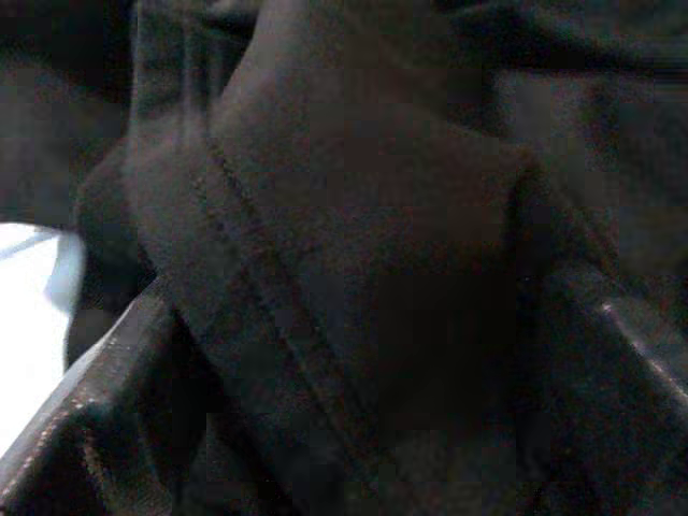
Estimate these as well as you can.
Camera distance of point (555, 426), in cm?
About 8.2 centimeters.
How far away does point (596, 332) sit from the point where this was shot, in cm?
About 7.0 centimeters.
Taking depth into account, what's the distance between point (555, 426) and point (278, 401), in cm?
About 5.3 centimeters.
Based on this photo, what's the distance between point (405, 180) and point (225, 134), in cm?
About 2.9 centimeters.
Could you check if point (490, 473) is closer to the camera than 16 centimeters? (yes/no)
Yes.
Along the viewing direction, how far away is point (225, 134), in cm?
About 6.5 centimeters.
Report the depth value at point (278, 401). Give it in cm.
About 6.6 centimeters.
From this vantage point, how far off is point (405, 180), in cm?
About 7.1 centimeters.
